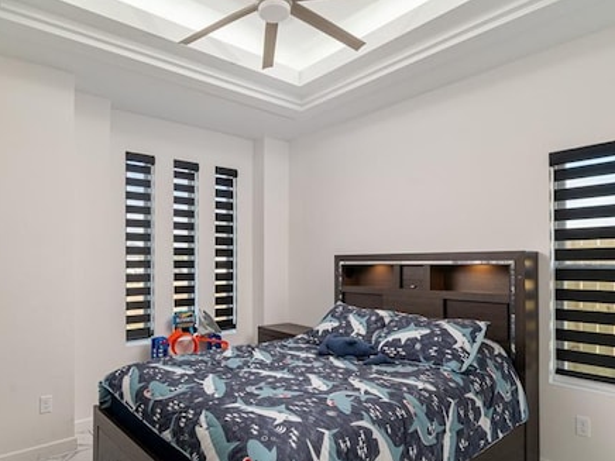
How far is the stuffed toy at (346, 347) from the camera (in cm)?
277.1
